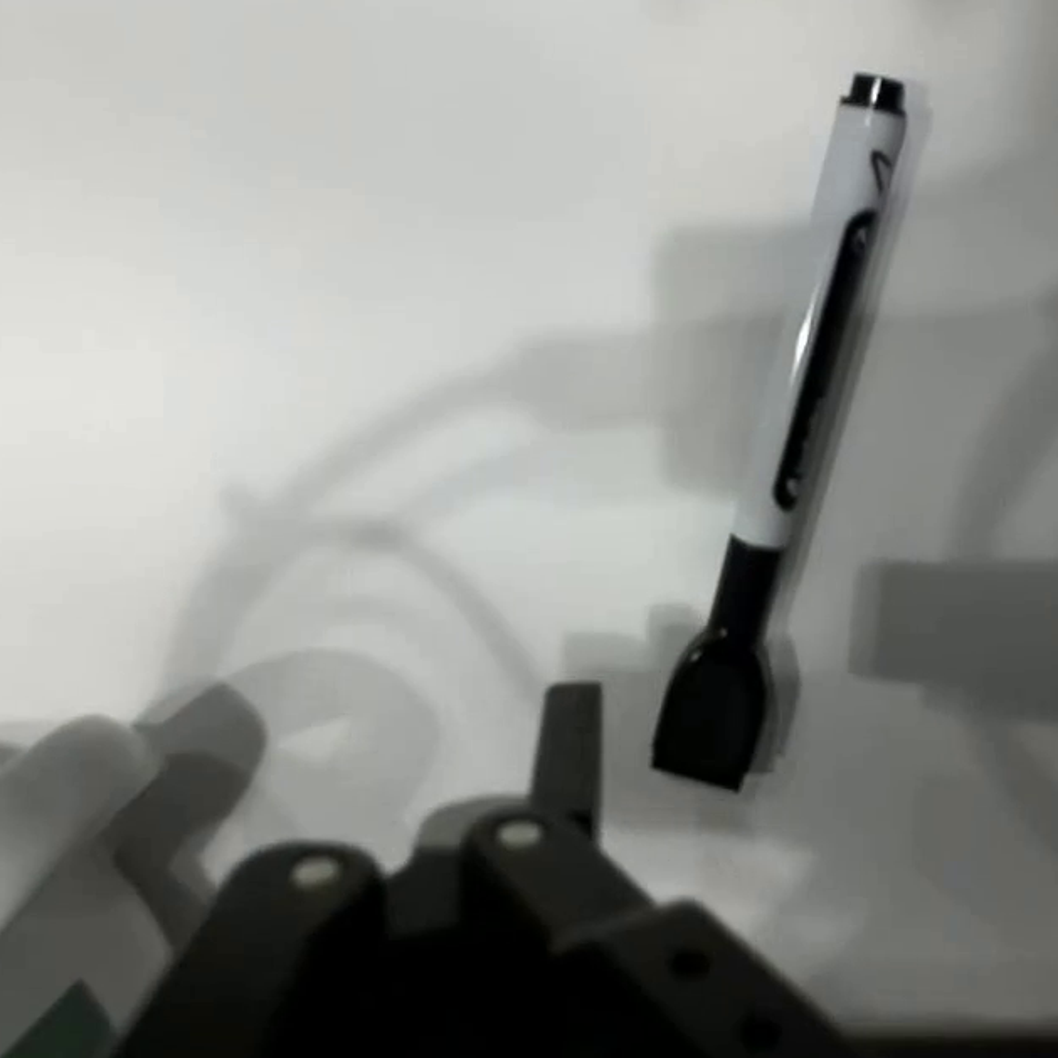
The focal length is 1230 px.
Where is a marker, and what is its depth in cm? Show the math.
Pixel: (714, 708)
Edge pixels: (695, 777), (889, 79)
Size in pixels = √((889 - 695)² + (777 - 79)²) = 724 px
True size ≈ 12.2 cm
Depth = focal length × true size / size in pixels = 1230 × 12.2 / 724 = 20.7 cm
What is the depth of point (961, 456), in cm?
21.0
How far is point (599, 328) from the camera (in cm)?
21.2
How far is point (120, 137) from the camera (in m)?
0.21
